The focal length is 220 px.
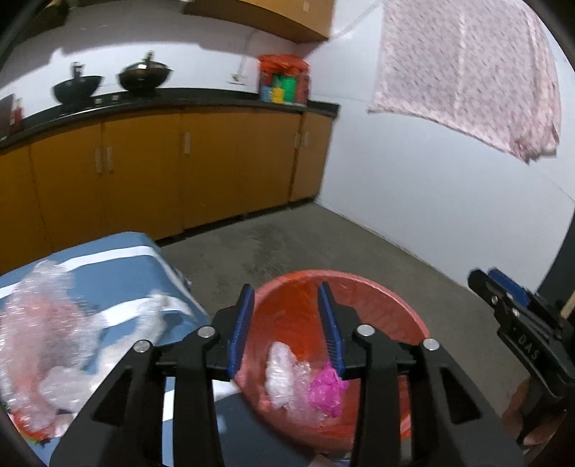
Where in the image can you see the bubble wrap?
[43,323]

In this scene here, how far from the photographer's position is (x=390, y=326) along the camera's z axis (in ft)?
1.042

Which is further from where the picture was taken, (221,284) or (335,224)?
(335,224)

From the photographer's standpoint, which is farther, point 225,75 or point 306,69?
point 306,69

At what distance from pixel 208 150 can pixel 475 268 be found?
5.751ft

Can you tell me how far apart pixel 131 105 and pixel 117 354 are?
3.088ft

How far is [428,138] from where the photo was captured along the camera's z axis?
1093 mm

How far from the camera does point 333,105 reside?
149.2 cm

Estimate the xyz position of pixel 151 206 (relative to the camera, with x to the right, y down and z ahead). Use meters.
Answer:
(-0.665, -0.128, 0.929)

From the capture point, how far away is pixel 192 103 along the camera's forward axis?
81.7 centimetres

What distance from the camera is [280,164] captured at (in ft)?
4.582

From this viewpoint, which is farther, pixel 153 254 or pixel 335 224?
pixel 335 224

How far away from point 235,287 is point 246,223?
0.579 m

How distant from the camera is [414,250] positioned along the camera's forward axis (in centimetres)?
136.2

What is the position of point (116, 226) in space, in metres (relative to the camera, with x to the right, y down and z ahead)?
(-0.819, -0.031, 0.830)

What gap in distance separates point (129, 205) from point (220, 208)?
0.534 meters

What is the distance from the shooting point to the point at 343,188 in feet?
5.459

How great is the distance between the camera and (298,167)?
59.52 inches
